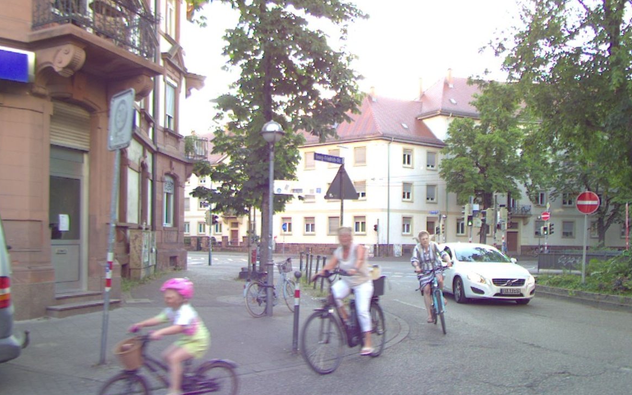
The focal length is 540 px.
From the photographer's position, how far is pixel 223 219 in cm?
6501

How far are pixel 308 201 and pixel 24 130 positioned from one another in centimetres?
4272

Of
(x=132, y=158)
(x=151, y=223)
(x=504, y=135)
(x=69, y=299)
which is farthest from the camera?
(x=504, y=135)

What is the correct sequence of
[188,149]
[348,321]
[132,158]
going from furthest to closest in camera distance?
[188,149]
[132,158]
[348,321]

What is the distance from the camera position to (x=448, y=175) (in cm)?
4665

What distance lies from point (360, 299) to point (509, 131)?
41523 mm

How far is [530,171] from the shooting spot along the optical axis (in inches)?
1801

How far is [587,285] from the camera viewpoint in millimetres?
14325

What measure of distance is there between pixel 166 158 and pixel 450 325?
1559 cm

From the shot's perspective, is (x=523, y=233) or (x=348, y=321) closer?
(x=348, y=321)

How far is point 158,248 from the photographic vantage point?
2055cm

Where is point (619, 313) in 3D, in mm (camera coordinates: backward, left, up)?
(-11112, -6211, -2282)

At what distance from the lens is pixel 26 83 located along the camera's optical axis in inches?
359

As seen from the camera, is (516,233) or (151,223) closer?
(151,223)

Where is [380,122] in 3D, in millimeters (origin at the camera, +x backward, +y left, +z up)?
(-49805, -5835, 6461)

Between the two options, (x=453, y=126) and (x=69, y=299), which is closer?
(x=69, y=299)

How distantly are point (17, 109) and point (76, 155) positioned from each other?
5.62 feet

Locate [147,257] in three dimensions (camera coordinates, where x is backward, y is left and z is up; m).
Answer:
(-17.42, 5.52, -1.90)

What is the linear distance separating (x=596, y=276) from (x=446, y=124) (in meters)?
33.9

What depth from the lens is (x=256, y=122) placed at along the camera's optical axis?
11924 mm

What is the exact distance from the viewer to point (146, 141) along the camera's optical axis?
63.4 feet

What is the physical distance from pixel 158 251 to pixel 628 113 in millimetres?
15761

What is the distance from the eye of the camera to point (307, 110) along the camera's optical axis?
1122cm
